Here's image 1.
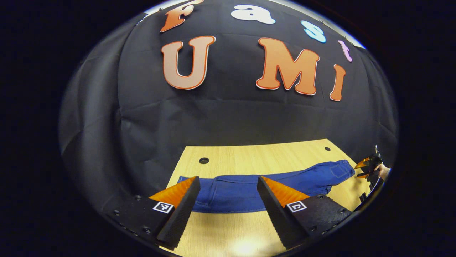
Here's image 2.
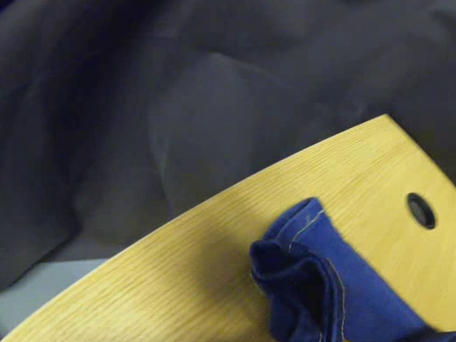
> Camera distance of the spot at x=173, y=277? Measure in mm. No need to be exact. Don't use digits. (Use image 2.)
One hundred fifty-eight millimetres
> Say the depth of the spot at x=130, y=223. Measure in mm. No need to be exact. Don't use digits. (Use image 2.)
Seven hundred eighty-three millimetres
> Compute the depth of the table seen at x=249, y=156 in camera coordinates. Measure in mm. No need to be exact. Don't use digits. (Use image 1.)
Six hundred thirty-eight millimetres
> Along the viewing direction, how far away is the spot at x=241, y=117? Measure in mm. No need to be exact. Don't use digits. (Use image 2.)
Five hundred seventeen millimetres
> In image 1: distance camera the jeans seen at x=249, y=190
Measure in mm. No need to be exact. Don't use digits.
Three hundred ninety millimetres
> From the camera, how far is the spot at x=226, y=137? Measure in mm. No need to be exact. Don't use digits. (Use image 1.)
Seven hundred eighteen millimetres
